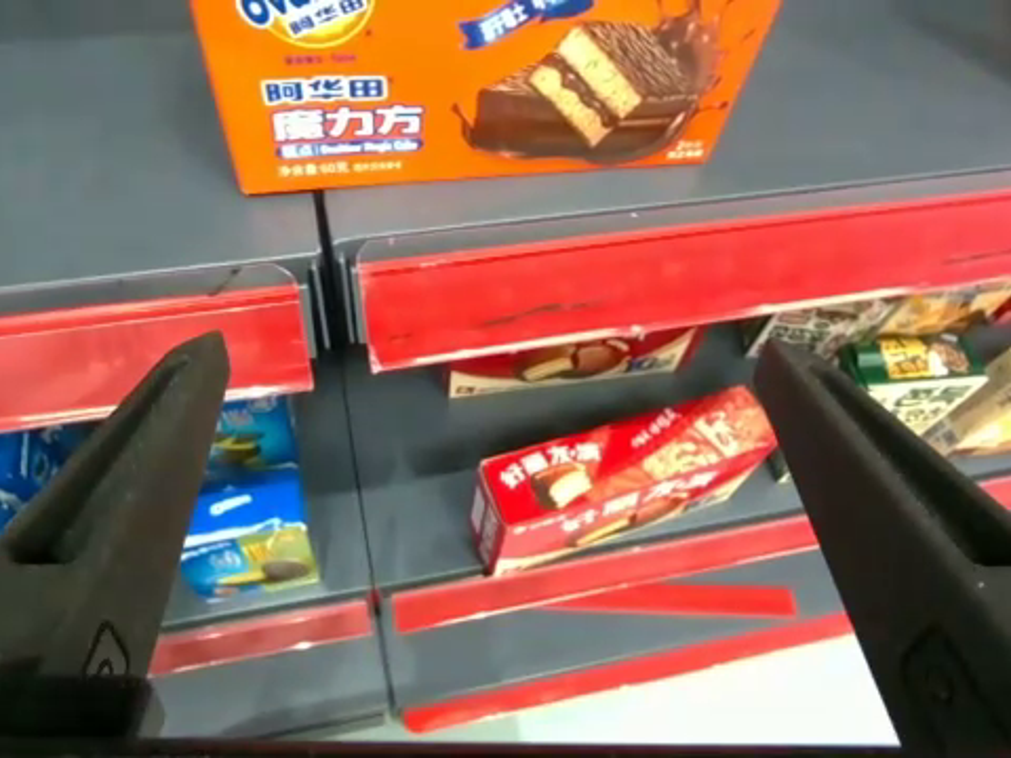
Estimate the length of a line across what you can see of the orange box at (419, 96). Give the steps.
Actual span ≈ 18.3 cm
Endpoints: (215, 96), (734, 96)
Apparent span = 734 − 215 = 519 px
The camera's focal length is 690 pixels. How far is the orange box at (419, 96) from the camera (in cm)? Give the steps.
Distance = focal length × actual span / apparent span = 690 × 18.3 / 519 = 24.3 cm
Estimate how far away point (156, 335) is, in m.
0.24
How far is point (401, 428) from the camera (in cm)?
67.0
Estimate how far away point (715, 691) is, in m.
1.00
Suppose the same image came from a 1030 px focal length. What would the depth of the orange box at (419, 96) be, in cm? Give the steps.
Distance = focal length × actual span / apparent span = 1030 × 18.3 / 519 = 36.3 cm
